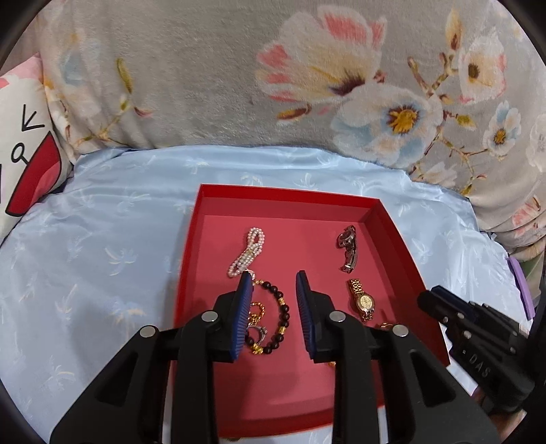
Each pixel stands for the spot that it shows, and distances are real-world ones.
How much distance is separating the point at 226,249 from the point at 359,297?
155 mm

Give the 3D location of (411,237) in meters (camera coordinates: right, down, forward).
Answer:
(0.220, 0.025, 0.282)

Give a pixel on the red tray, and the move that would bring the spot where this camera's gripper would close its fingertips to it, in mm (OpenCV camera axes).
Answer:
(293, 196), offset (26, -65, 123)

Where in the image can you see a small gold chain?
(256, 313)

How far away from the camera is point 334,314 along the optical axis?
7.7cm

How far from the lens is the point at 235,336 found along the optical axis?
0.231ft

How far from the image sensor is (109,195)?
23.4 cm

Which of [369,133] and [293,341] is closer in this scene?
[293,341]

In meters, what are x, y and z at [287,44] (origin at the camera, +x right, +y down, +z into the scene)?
(0.019, -0.239, 0.207)

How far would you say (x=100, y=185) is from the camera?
0.236 meters

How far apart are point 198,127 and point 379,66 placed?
1.018ft

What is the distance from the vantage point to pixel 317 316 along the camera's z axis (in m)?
0.077

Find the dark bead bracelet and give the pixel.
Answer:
[278, 318]

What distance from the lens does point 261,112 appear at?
30.4 cm

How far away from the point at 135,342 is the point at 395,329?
0.100m

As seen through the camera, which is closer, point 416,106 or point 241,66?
point 241,66

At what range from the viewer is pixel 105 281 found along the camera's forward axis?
16.7 centimetres

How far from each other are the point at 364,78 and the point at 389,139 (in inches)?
5.38

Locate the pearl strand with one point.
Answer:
(247, 253)

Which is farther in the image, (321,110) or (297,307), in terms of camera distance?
(321,110)

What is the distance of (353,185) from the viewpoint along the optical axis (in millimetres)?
309
